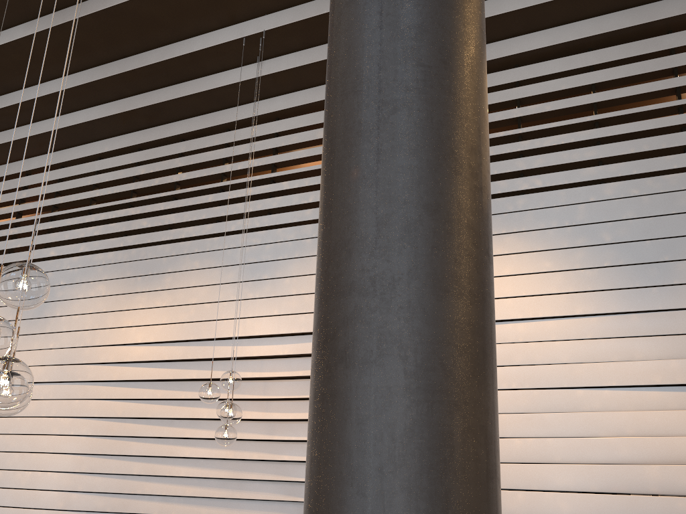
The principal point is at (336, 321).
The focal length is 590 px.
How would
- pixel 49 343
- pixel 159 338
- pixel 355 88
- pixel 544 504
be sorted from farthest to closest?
1. pixel 49 343
2. pixel 159 338
3. pixel 544 504
4. pixel 355 88

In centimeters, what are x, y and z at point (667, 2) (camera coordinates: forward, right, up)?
(464, 260, 251)

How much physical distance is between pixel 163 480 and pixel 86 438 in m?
0.92

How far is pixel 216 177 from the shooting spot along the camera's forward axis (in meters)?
6.24

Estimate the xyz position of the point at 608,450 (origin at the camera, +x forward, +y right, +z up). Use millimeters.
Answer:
(3839, 1771, -845)

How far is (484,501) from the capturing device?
1015 mm

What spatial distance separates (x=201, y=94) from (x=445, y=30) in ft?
17.6

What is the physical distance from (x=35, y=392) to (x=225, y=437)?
2.93 meters

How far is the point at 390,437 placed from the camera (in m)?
1.00

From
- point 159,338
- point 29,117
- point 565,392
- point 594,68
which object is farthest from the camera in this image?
point 29,117

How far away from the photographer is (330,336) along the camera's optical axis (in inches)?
43.9

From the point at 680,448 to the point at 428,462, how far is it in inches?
131

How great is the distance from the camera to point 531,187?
4.75 metres

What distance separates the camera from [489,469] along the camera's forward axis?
1043 mm

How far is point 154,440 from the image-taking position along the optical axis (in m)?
5.76

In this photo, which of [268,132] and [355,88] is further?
[268,132]

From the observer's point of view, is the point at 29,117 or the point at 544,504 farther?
the point at 29,117

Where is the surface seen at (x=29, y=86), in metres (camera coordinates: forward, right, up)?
(6.62, -3.44, 2.63)

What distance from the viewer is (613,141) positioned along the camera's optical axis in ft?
15.4

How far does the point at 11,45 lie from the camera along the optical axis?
5989mm

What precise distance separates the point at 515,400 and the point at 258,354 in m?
2.29

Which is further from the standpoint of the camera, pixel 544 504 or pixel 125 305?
pixel 125 305

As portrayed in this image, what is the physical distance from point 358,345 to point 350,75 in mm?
591
